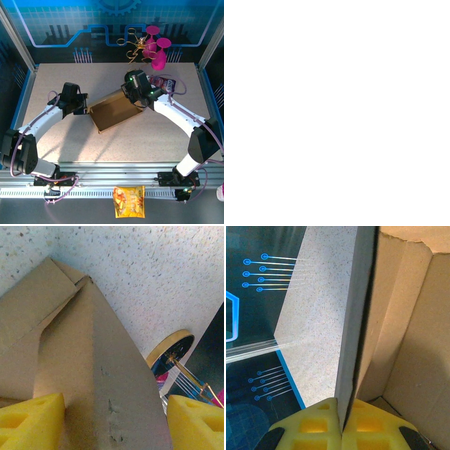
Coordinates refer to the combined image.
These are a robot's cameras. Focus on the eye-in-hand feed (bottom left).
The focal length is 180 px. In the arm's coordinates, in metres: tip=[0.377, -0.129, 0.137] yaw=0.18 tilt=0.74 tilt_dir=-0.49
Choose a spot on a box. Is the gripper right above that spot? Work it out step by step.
Box: at (94, 379)
Spot straight below the gripper: (85, 361)
Error right in the picture ~ -0.003 m
Error up in the picture ~ 0.007 m (measured in the arm's xy plane; from this camera angle, the point appears below the landing spot)
Picture right, in the arm's axes = (cos(yaw), sin(yaw)) = (cos(0.18), sin(0.18)) = (0.984, 0.179)
Picture up, in the arm's axes = (-sin(yaw), cos(yaw)) = (-0.179, 0.984)
Move = error right * picture right + error up * picture up = -0.003 * (0.984, 0.179) + 0.007 * (-0.179, 0.984) = (-0.004, 0.006) m
New position = tip + move = (0.377, -0.129) + (-0.004, 0.006) = (0.373, -0.123) m
Distance to move = sqrt((-0.004)**2 + 0.006**2) = 0.007 m
Lined up (within 0.02 m)? 0.007 < 0.02, so yes
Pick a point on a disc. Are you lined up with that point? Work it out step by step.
Disc: at (172, 347)
Spot straight below the gripper: (85, 361)
Error right in the picture ~ 0.223 m
Error up in the picture ~ -0.246 m (measured in the arm's xy plane; from this camera angle, the point appears above the landing spot)
Picture right, in the arm's axes = (cos(yaw), sin(yaw)) = (cos(0.18), sin(0.18)) = (0.984, 0.179)
Picture up, in the arm's axes = (-sin(yaw), cos(yaw)) = (-0.179, 0.984)
Move = error right * picture right + error up * picture up = 0.223 * (0.984, 0.179) + (-0.246) * (-0.179, 0.984) = (0.263, -0.202) m
New position = tip + move = (0.377, -0.129) + (0.263, -0.202) = (0.640, -0.331) m
Distance to move = sqrt(0.263**2 + (-0.202)**2) = 0.332 m
Lined up (within 0.02 m)? 0.332 >= 0.02, so no
